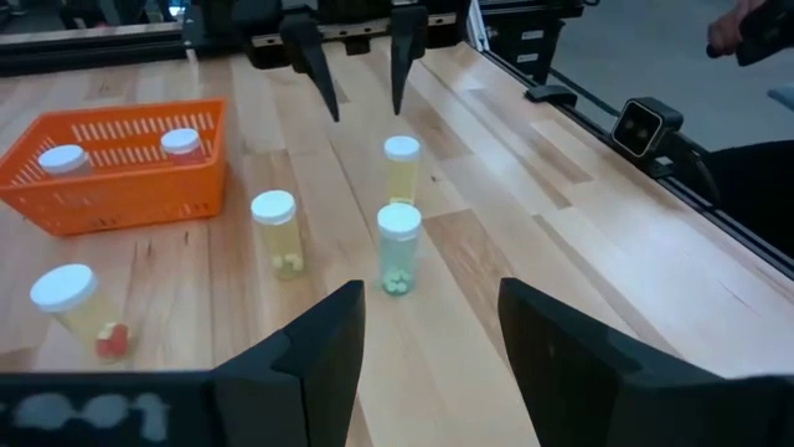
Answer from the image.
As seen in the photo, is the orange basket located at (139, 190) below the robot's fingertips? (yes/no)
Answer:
no
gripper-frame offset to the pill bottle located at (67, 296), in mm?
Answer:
left: 174, down: 44, forward: 75
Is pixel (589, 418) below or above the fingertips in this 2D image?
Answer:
below
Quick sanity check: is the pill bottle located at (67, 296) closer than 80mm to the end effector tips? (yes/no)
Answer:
no
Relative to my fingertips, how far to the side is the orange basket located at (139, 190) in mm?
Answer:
left: 200
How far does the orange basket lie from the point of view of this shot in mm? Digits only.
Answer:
290
